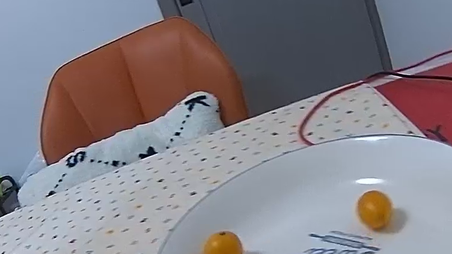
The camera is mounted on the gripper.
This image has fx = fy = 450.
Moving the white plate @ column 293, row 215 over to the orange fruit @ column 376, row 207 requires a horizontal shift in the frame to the right.
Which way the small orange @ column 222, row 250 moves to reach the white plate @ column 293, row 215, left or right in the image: right.
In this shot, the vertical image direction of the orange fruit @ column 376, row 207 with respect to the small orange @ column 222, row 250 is up.
